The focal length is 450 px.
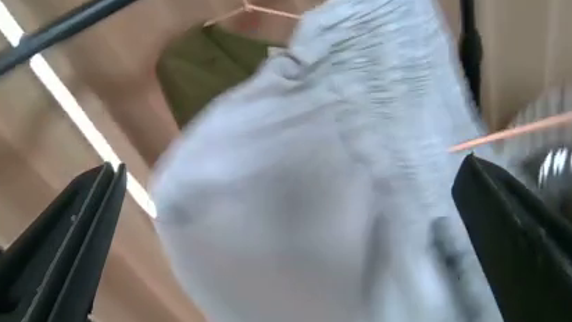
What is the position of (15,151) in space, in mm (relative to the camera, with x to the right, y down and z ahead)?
(-433, -16, 697)

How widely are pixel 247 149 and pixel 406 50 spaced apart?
0.338 ft

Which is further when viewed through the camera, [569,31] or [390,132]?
[569,31]

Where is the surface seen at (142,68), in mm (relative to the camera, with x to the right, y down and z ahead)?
(-222, -142, 693)

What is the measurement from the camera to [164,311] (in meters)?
1.05

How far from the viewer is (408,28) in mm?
249

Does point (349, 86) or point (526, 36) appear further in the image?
point (526, 36)

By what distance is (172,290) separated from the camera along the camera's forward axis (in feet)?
3.27

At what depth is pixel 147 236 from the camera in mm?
852

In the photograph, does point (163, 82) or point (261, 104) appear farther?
point (163, 82)

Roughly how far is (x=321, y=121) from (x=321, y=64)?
0.114ft

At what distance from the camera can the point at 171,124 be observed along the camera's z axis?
74.9 cm

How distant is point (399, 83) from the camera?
0.26 metres

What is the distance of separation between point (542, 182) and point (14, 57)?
1305 millimetres

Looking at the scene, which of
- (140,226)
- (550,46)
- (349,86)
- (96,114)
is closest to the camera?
(349,86)

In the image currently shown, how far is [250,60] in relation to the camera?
1.876ft

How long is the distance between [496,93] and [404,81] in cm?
92.5

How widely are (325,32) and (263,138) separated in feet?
0.22

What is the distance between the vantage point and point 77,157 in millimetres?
703

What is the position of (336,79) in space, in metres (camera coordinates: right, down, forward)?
(0.027, -0.045, 0.257)

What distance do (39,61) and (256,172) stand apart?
1.524ft

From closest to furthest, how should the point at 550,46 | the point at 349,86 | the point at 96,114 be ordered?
the point at 349,86, the point at 96,114, the point at 550,46

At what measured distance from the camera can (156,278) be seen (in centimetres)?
96.0
